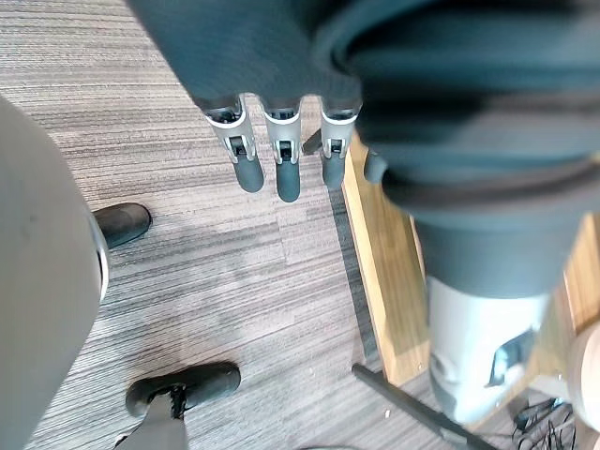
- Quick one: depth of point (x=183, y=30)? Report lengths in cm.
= 6.3
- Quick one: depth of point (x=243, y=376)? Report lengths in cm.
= 55.4
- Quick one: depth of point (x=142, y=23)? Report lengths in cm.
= 6.2
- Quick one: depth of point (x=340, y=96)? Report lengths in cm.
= 8.5
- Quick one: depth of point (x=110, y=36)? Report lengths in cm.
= 48.4
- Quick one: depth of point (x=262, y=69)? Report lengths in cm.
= 7.4
